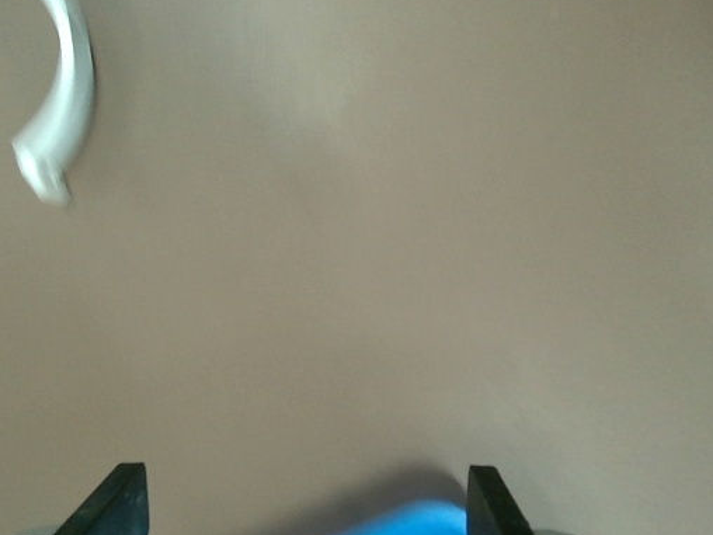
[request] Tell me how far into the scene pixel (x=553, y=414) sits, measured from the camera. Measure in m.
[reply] Maybe 0.362 m.
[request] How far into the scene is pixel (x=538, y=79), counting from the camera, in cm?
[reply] It's roughly 34.7 cm from the lens.
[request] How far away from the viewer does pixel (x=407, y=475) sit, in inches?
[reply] I'd say 14.5 in.
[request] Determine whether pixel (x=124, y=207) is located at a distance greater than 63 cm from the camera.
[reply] No
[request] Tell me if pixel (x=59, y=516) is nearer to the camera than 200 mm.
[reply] No
